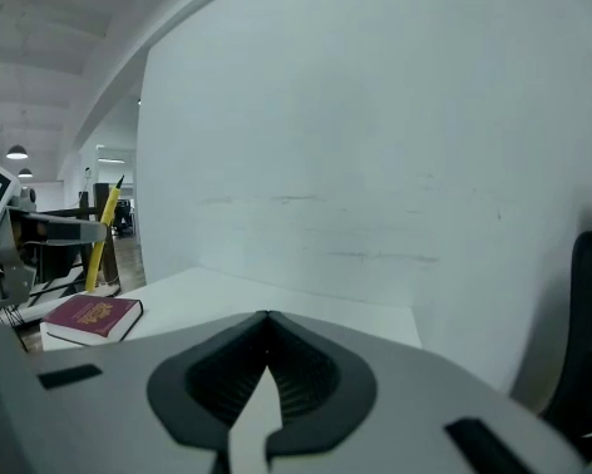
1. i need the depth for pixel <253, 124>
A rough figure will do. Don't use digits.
Fifty-six centimetres
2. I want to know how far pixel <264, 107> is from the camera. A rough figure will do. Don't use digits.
Fifty-three centimetres
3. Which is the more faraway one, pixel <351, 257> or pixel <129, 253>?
Pixel <129, 253>
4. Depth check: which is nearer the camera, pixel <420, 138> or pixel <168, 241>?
Pixel <420, 138>
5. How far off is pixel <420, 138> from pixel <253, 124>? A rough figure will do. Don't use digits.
Fifty centimetres
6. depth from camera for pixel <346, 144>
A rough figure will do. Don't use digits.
Forty-seven centimetres
